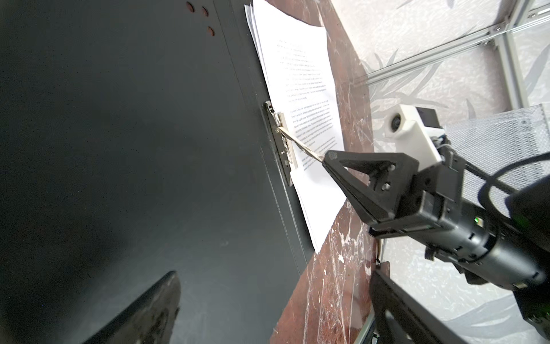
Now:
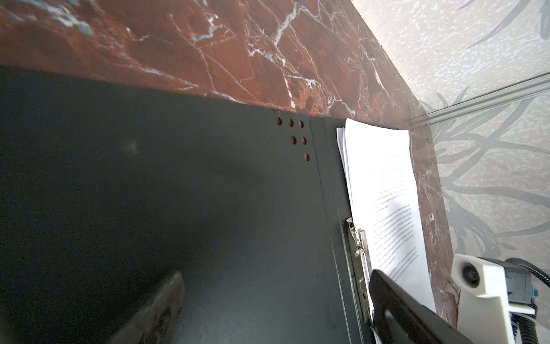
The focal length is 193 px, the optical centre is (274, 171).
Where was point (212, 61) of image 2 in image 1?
out of view
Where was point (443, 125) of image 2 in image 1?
[378, 85]
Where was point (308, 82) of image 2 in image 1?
out of view
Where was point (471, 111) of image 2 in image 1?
[399, 73]
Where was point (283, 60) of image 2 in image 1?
out of view
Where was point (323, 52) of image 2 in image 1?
out of view
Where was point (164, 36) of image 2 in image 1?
out of view
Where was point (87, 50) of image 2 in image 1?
out of view
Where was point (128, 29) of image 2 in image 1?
out of view
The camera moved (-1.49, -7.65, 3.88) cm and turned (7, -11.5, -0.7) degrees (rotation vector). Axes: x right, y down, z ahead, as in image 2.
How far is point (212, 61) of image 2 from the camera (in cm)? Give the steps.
Same point in image 1: out of view, so can't triangulate
Estimated depth ≈ 13.4 cm
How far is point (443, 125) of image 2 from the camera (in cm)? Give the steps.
Same point in image 1: (378, 85)
Lens distortion: small, but non-square pixels can throw off triangulation
Estimated depth ≈ 67.1 cm
